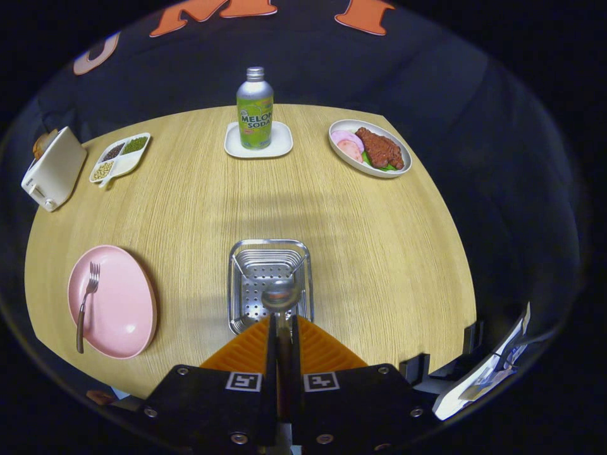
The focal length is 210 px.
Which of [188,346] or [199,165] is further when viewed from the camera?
[199,165]

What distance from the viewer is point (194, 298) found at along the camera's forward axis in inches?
9.22

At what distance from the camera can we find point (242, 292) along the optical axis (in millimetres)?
232

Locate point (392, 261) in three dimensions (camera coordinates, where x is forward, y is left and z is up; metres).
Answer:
(0.305, -0.142, -0.061)

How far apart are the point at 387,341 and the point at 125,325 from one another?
0.389m

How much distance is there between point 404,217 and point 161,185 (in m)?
0.459

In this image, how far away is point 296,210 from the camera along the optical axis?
1.073ft

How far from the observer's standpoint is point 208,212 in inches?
11.90

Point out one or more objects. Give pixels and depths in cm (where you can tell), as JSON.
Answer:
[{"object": "white toaster", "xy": [54, 169]}, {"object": "pink plate", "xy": [125, 309], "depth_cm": 19.5}, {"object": "green soda bottle", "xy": [255, 110], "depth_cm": 28.6}, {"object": "fork", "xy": [79, 330]}, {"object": "spoon", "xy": [281, 294], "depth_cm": 17.0}, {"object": "metal cutlery holder", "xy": [237, 265]}]

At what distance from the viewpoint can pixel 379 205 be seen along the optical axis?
359mm

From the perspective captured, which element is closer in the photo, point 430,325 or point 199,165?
point 430,325

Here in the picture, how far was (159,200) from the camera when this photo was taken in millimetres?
300

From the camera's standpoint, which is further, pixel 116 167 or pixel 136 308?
pixel 116 167

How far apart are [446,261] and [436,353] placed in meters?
0.197

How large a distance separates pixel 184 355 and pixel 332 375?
24.5 cm

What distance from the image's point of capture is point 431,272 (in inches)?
12.03

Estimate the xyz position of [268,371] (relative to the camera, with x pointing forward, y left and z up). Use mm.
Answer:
(70, 14, -74)

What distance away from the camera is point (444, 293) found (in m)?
0.288
